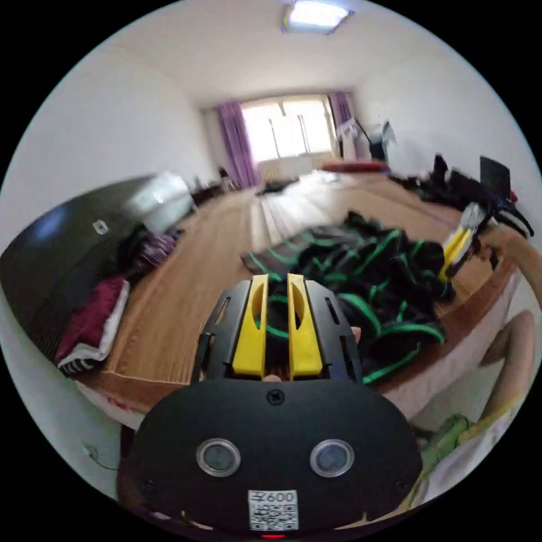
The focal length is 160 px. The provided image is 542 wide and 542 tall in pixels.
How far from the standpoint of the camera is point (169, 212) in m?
1.77

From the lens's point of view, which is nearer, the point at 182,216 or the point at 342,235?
the point at 342,235

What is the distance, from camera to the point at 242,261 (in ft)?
1.94

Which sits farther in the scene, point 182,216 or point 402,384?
point 182,216

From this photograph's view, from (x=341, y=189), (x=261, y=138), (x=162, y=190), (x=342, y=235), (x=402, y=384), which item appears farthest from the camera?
(x=261, y=138)

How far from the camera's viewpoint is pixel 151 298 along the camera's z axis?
531 mm

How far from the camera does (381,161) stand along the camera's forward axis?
2559 mm

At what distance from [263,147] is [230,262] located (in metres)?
5.41

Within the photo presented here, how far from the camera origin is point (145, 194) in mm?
1348

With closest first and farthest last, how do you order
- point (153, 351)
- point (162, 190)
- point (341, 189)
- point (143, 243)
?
1. point (153, 351)
2. point (143, 243)
3. point (341, 189)
4. point (162, 190)

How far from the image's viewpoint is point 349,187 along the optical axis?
1199 millimetres

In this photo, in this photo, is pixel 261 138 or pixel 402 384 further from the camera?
pixel 261 138

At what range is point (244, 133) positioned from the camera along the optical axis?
12.554 feet

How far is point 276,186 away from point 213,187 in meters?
1.59

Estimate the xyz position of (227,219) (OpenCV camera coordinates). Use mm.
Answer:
(-321, -381, 1138)

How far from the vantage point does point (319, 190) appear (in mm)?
1311

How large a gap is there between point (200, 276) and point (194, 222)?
3.449ft

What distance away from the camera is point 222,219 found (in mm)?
1168

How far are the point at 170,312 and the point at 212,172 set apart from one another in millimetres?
4988

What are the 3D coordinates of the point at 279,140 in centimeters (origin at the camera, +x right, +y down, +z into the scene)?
(23.9, -420.9, 424.0)

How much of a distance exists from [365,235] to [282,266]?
1.055ft

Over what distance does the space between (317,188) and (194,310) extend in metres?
1.45

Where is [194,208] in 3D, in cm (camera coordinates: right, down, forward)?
(-123.2, -100.0, 231.9)
